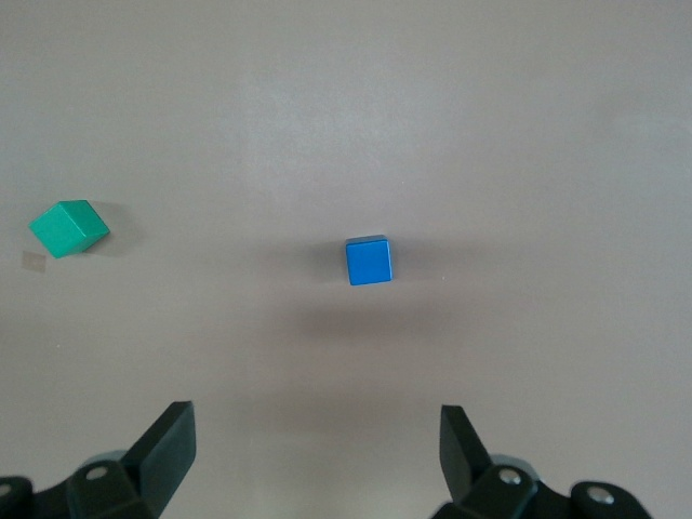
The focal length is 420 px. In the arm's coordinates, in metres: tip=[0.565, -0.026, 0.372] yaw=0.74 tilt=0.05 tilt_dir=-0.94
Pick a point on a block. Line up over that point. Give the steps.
Block: at (70, 226)
Where the gripper would land: (338, 260)
Error right in the picture ≈ -0.305 m
Error up in the picture ≈ 0.054 m
Picture right, in the arm's axes = (cos(yaw), sin(yaw)) = (cos(0.74), sin(0.74)) = (0.738, 0.674)
Picture up, in the arm's axes = (-sin(yaw), cos(yaw)) = (-0.674, 0.738)
Move = error right × picture right + error up × picture up = -0.305 × (0.738, 0.674) + 0.054 × (-0.674, 0.738) = (-0.261, -0.166) m
Target = tip + move = (0.565, -0.026) + (-0.261, -0.166) = (0.304, -0.192) m
Length of the move = √((-0.261)² + (-0.166)²) = 0.309 m
Lined up to begin with (within 0.02 m)? 0.309 ≥ 0.02, so no
